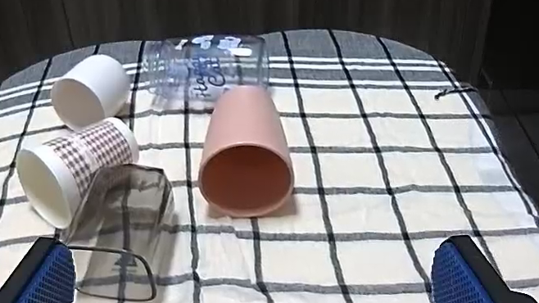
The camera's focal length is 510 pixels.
Query: With image rows numbered from the top starting at zero, is the row number of the white cup seen at (92,92) smaller than that of the pink cup seen at (246,177)?
Result: yes
Query: If each half of the frame held a separate inventory, which half's inventory, left or right, would contain the white cup seen at (92,92)?
Result: left
Query: Does a tool sliding straight from the pink cup seen at (246,177) to the white cup seen at (92,92) move toward the image's right edge?
Result: no
